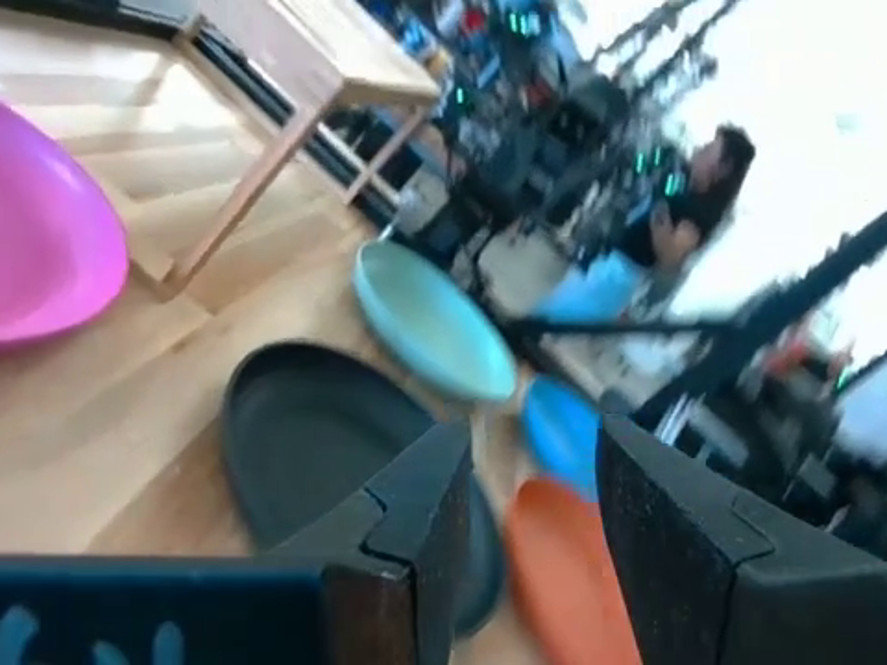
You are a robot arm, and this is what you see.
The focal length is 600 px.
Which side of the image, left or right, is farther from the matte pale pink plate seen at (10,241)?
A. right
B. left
A. right

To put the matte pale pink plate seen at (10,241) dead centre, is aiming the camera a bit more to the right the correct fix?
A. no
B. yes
A. no

